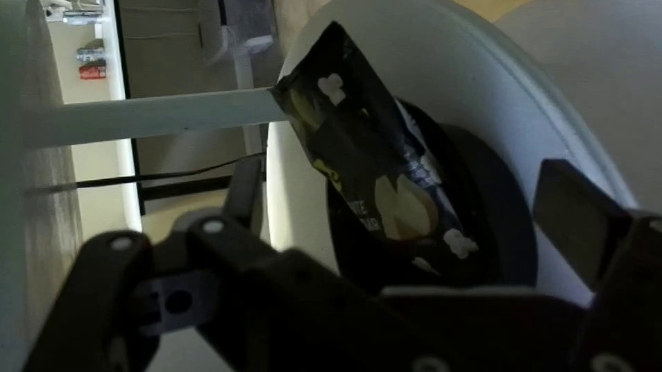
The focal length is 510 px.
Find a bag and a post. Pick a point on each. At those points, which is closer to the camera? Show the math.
Bag: at (368, 149), depth: about 28.9 cm
Post: at (168, 116), depth: about 41.4 cm
Depths: 28.9 < 41.4
Answer: bag
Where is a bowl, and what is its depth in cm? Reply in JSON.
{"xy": [511, 219], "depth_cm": 27.2}
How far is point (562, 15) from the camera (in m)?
0.563
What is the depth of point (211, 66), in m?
2.858
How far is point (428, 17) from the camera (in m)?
0.343
